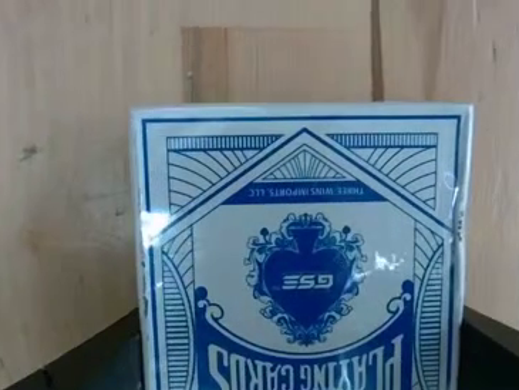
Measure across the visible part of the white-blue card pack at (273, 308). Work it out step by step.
Real size ≈ 6.0 cm
Edge pixels: (141, 308), (461, 308)
Size in the image = 461 - 141 = 320 px
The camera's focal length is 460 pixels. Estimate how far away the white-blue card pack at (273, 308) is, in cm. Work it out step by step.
Depth = focal length × real size / size in the image = 460 × 6.0 / 320 = 8.6 cm
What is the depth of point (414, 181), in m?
0.084
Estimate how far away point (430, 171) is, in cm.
8.4
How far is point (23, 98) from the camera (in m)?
0.094
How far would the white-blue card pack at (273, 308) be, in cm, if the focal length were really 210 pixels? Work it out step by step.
Depth = focal length × real size / size in the image = 210 × 6.0 / 320 = 3.9 cm
